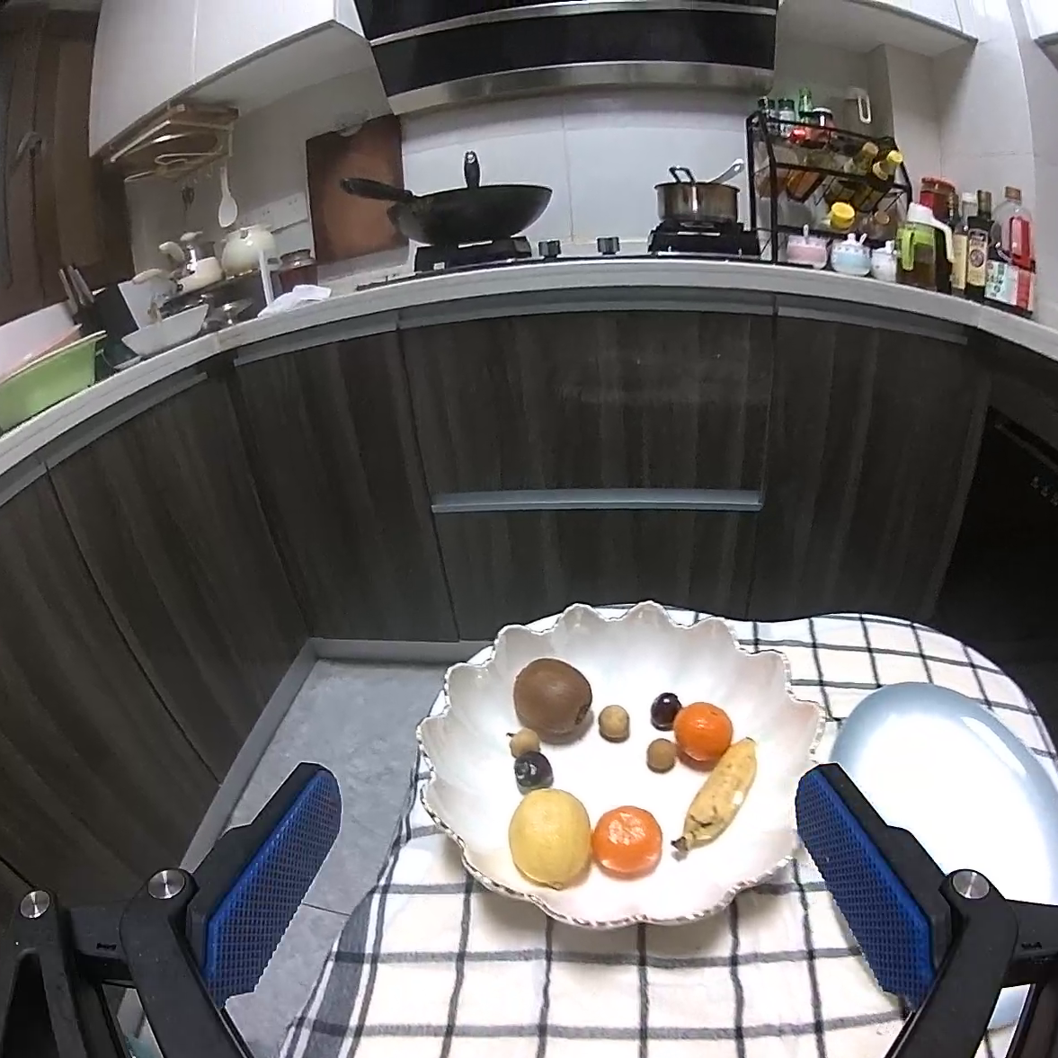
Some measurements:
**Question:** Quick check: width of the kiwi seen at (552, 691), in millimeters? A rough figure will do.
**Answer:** 64

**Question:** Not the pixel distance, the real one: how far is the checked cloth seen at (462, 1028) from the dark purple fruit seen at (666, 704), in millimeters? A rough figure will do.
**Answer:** 291

